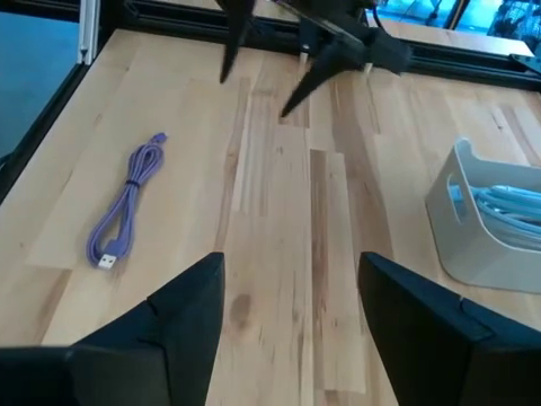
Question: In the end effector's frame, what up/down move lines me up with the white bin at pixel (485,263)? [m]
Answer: down: 0.115 m

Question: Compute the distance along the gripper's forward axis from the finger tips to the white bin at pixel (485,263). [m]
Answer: 0.202 m

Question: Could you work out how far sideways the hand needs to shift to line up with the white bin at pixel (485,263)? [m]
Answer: right: 0.197 m

